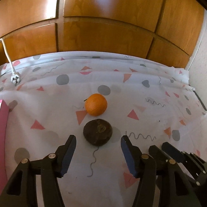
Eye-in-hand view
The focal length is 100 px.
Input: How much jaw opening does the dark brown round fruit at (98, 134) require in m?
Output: 0.042 m
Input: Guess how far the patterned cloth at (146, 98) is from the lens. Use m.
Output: 0.226 m
